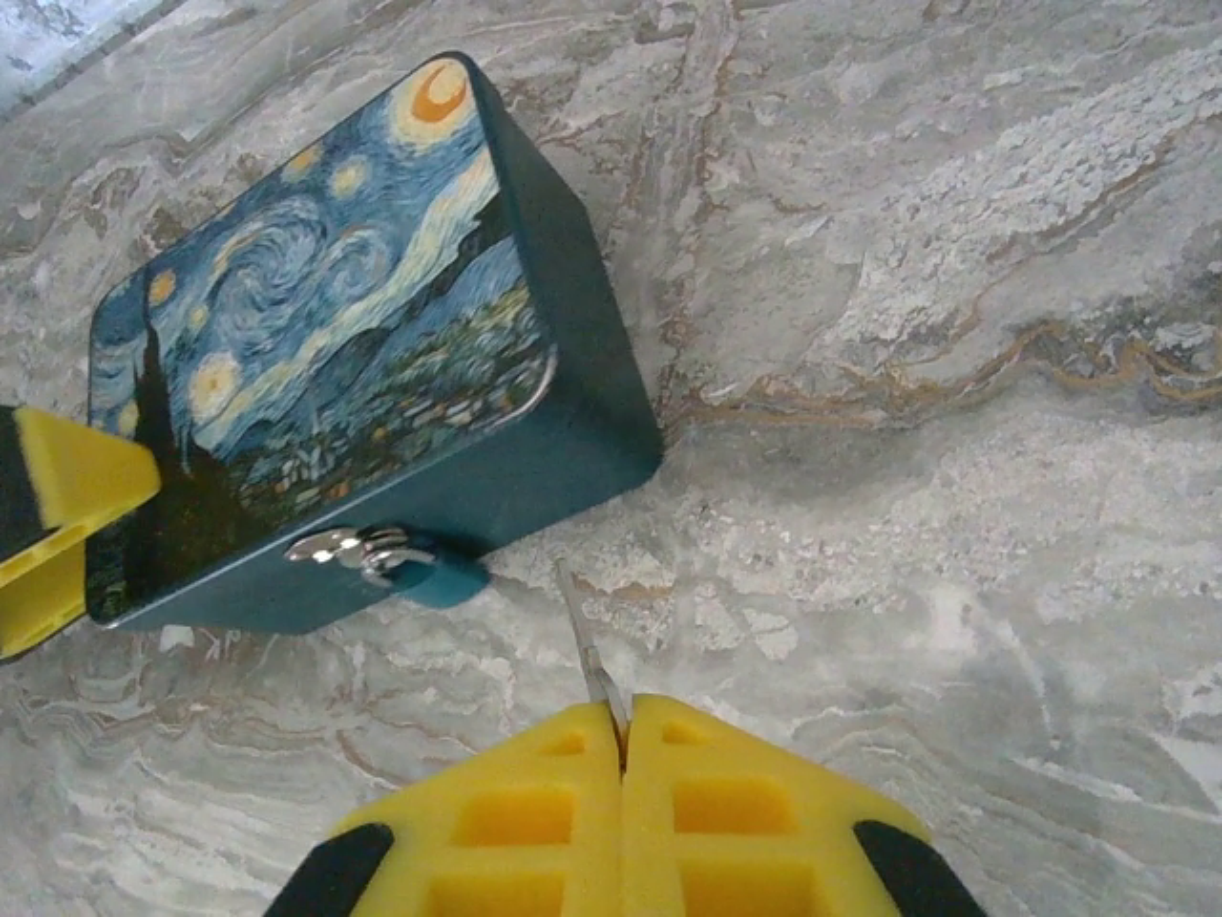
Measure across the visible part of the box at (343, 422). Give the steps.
True size ≈ 15.6 cm
Opposite edges: (202, 225), (468, 596)
Apparent size = √((468 − 202)² + (596 − 225)²) = 457 px
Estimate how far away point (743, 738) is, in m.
0.080
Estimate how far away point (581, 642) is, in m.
0.228
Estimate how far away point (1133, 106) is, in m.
0.206
